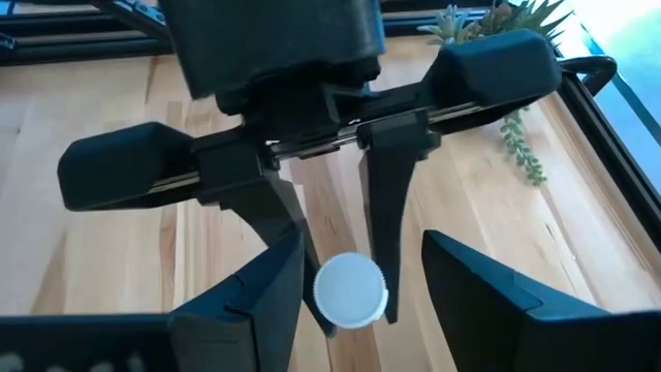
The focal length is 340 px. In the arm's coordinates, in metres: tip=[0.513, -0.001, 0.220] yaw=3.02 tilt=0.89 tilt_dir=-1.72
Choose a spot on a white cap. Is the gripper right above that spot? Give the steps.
White cap: pixel (349, 289)
Where the gripper would land: (363, 261)
Gap right in the picture ≈ -0.005 m
Gap up in the picture ≈ -0.011 m
Picture right, in the arm's axes = (cos(yaw), sin(yaw)) = (cos(3.02), sin(3.02)) = (-0.993, 0.121)
Picture up, in the arm's axes = (-sin(yaw), cos(yaw)) = (-0.121, -0.993)
Move = gap right × picture right + gap up × picture up = -0.005 × (-0.993, 0.121) + (-0.011) × (-0.121, -0.993) = (0.006, 0.010) m
Target = tip + move = (0.513, -0.001) + (0.006, 0.010) = (0.519, 0.009) m
Distance to move = √(0.006² + 0.010²) = 0.012 m
Lined up (within 0.02 m)? 0.012 < 0.02, so yes
